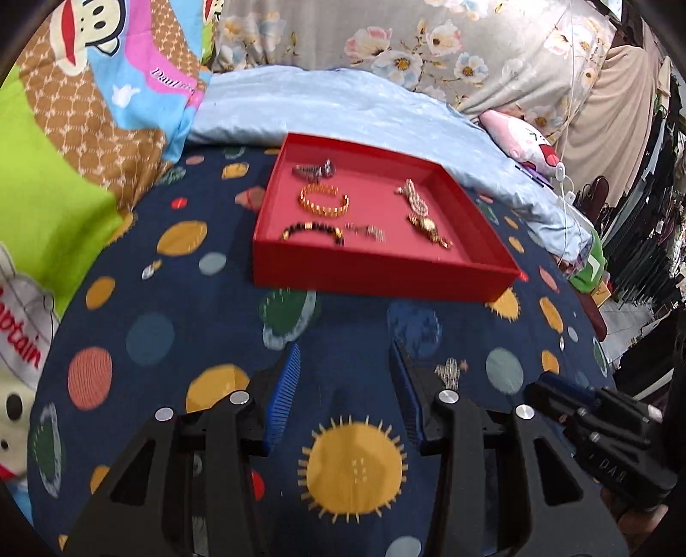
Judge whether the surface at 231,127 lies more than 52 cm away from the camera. No.
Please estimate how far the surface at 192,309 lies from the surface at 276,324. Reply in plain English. Roughly 6.6 cm.
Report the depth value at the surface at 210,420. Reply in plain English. Somewhere near 6.3 cm.
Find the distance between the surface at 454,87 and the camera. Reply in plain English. 90.4 cm, roughly.
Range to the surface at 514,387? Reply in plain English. Looks like 18.9 cm.
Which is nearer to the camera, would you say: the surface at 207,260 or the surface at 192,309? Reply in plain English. The surface at 192,309 is nearer.
